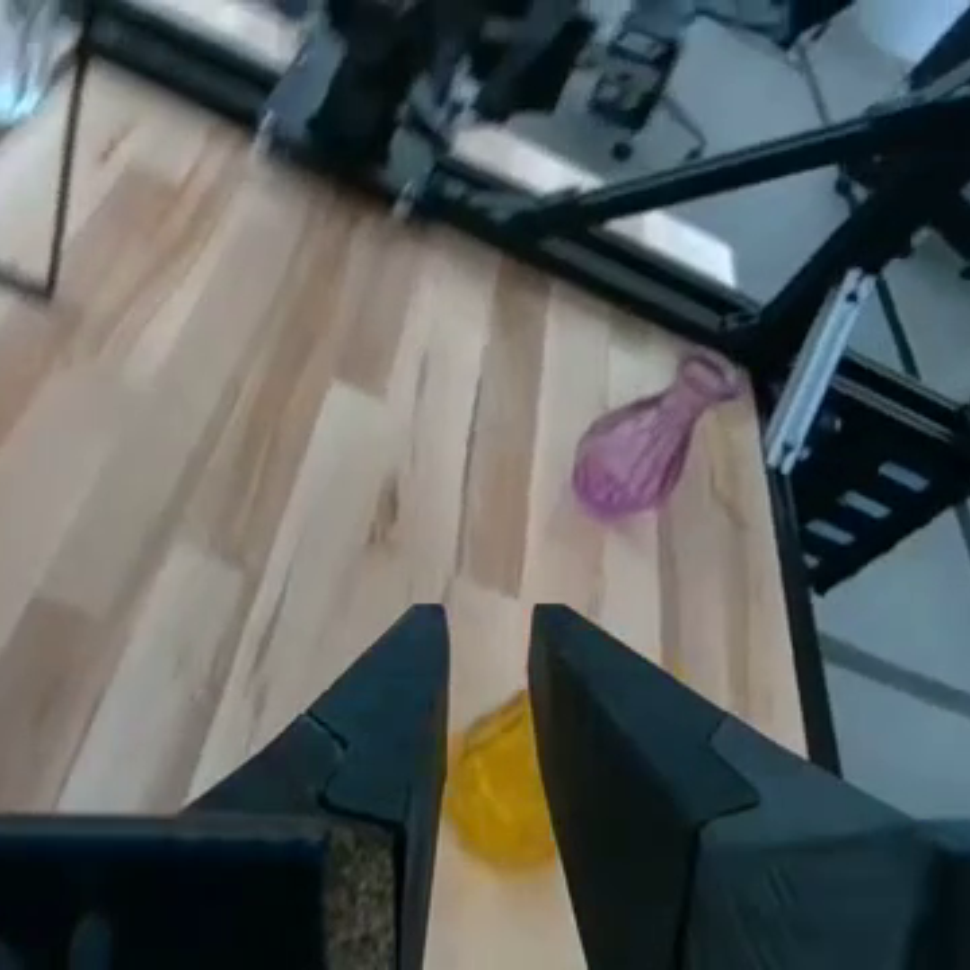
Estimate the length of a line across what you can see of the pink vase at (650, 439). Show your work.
Real size ~ 11.6 cm
Edge pixels: (584, 506), (729, 361)
Apparent size = sqrt((729 - 584)**2 + (506 - 361)**2) = 205 px
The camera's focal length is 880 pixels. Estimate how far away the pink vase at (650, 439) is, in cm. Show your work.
Depth = focal length * real size / apparent size = 880 * 11.6 / 205 = 49.8 cm
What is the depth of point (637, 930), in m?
0.071
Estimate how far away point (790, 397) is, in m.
0.649
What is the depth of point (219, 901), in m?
0.036
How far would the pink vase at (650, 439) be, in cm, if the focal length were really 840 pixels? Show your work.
Depth = focal length * real size / apparent size = 840 * 11.6 / 205 = 47.5 cm
